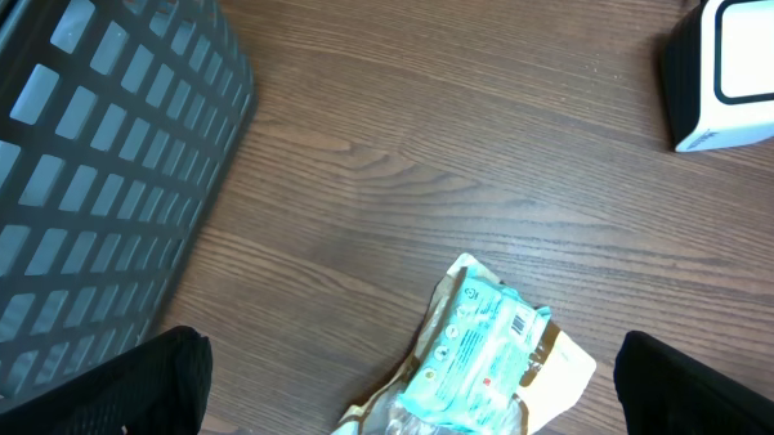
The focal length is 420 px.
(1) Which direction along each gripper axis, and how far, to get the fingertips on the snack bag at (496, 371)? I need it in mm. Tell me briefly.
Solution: You'd move 73 mm right, 194 mm down and 171 mm forward.
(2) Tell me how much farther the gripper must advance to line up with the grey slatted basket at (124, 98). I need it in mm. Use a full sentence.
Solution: Moving straight along its axis, the tool tip reaches the level of the grey slatted basket at (124, 98) after 163 mm.
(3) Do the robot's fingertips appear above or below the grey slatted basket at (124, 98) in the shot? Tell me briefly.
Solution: In the shot, the robot's fingertips are below the grey slatted basket at (124, 98).
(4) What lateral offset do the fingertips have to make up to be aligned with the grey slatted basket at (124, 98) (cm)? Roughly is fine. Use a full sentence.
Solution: Seen from the wrist camera, the grey slatted basket at (124, 98) is offset from the fingertips by 16 cm left.
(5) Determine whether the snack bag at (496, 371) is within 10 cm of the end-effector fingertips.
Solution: no
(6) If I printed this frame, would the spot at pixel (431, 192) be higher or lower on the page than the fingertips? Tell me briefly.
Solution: In the frame, the spot at pixel (431, 192) appears higher than the fingertips.
